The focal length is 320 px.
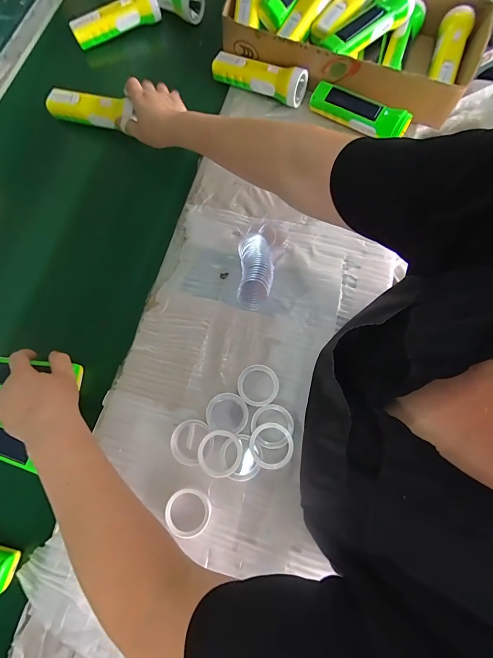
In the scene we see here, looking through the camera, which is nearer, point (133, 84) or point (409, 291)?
point (409, 291)

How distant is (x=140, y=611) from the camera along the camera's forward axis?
231mm

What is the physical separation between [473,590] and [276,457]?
0.260m

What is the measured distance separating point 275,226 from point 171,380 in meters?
0.277

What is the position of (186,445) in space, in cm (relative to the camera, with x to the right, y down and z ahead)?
(-7.4, 14.6, 39.5)

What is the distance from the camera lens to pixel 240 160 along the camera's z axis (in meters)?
0.391

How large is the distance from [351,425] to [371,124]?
0.472 m

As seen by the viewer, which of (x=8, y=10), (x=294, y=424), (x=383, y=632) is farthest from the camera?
(x=8, y=10)

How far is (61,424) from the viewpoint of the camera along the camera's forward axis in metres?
0.332

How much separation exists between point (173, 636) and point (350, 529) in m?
0.142

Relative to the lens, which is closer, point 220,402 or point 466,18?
point 220,402

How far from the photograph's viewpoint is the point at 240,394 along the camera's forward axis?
41.2 centimetres

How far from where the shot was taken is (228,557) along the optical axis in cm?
36.5

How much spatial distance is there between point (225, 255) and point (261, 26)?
34.1cm

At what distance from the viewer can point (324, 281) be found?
1.517 feet

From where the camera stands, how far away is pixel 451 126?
55.4cm

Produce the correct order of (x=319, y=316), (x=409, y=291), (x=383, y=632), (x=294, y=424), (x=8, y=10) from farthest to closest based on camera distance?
(x=8, y=10) > (x=319, y=316) > (x=294, y=424) > (x=409, y=291) > (x=383, y=632)

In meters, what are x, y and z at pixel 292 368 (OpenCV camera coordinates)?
(0.062, 0.054, 0.429)

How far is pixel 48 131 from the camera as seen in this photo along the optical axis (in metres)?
0.565

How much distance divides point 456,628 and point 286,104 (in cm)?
63.7

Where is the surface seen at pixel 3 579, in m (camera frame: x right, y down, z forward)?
(-0.269, 0.277, 0.349)

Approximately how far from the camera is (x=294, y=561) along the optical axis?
356 millimetres

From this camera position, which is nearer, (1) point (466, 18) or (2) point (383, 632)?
(2) point (383, 632)
